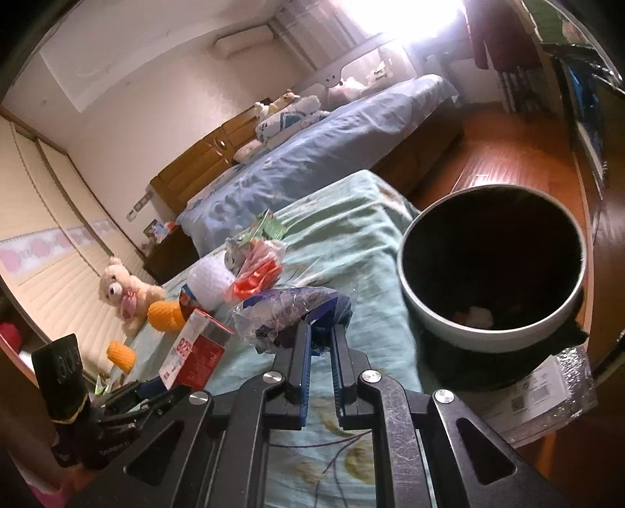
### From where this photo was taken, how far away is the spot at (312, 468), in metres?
About 0.115 metres from the camera.

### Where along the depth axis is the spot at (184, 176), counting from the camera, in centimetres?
Somewhere near 211.4 centimetres.

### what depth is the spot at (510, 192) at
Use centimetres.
It's about 20.2 centimetres away.

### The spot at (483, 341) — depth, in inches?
The depth is 5.2 inches.

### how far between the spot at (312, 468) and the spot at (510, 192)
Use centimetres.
Best guess: 32.6 centimetres.

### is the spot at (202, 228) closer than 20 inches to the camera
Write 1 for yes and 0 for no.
0

